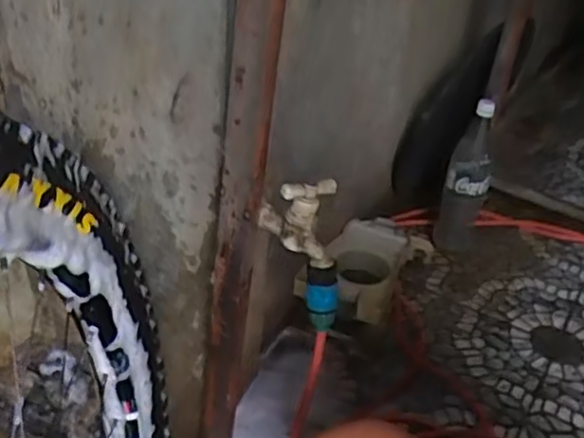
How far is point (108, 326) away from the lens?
0.532 meters

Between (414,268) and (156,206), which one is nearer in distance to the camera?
(156,206)

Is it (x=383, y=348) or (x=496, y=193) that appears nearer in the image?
(x=383, y=348)

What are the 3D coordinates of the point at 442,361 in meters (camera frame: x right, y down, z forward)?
(0.255, 0.242, 1.104)

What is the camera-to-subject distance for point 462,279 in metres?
1.297

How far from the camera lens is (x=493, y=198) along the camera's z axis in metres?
1.497

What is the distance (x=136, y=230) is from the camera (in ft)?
2.053

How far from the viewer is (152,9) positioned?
1.724ft

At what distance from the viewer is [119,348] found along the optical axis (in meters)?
0.553

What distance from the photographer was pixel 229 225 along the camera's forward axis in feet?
2.147

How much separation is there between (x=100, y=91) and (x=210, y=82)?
0.484ft

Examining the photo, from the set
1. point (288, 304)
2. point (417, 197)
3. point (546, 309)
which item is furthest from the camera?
point (417, 197)

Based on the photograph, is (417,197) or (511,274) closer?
(511,274)

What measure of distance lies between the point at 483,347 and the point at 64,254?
88.4 cm

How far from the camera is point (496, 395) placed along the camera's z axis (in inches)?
41.34

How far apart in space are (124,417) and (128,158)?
0.763 feet

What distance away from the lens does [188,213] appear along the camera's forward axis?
0.685 meters

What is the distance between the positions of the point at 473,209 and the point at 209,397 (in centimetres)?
85.1

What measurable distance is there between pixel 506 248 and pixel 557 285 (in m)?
0.137

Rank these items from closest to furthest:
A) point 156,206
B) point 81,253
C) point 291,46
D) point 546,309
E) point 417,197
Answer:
point 81,253, point 156,206, point 291,46, point 546,309, point 417,197

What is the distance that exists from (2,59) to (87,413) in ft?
1.154

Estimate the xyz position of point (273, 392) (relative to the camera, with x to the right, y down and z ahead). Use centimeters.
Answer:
(-2.9, 27.0, 101.7)

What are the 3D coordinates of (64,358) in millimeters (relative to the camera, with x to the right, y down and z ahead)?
(-233, 143, 672)
